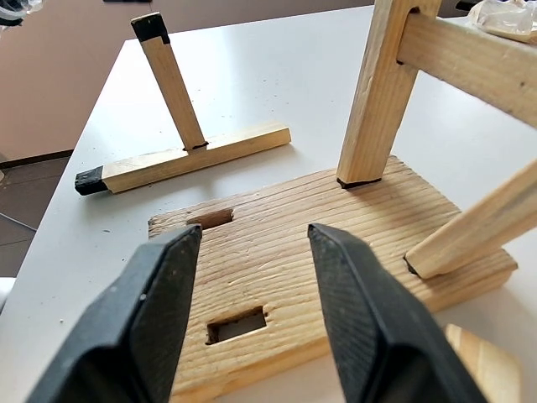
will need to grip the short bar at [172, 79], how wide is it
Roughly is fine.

2 centimeters

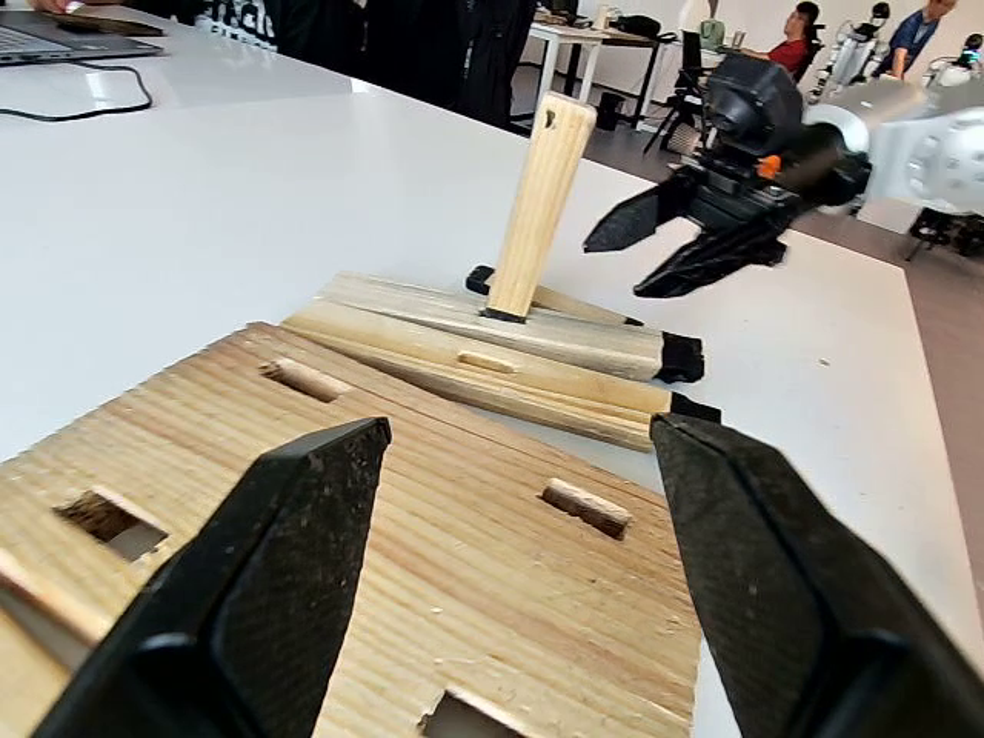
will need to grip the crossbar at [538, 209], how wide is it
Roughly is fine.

3 centimeters

